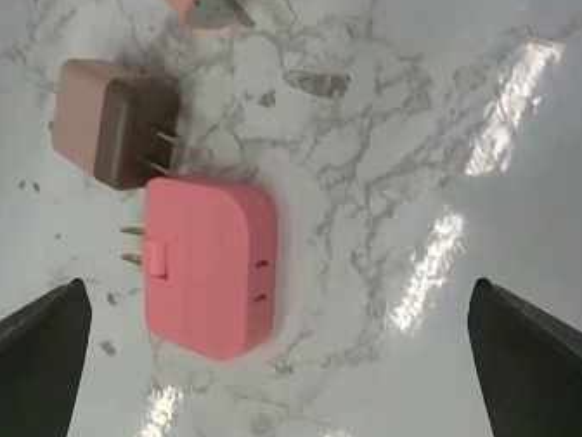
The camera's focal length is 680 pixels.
Viewed from the camera, which direction does the brown plug at (113, 113) move if it trades places with the pink adapter at (210, 234): right or left?
Answer: Right
From the camera's perspective, is 'to the right of the brown plug at (113, 113)' a wrong description of where the pink adapter at (210, 234) is?
Answer: No
